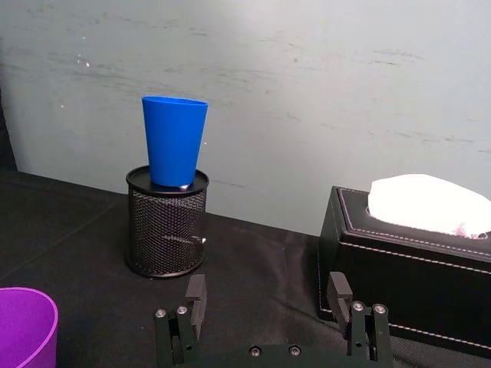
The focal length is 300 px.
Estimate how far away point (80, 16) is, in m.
0.697
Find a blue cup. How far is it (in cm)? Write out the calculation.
Pixel: (174, 120)
Edge pixels: (146, 139), (200, 144)
Apparent span = √((200 - 146)² + (144 - 139)²) = 54 px
Physical span ≈ 5.0 cm
Depth = focal length · physical span / apparent span = 300 · 5.0 / 54 = 27.8 cm
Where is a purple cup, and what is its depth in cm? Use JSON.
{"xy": [28, 310], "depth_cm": 16.7}
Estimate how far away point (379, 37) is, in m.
0.561
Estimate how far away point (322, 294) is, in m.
0.284
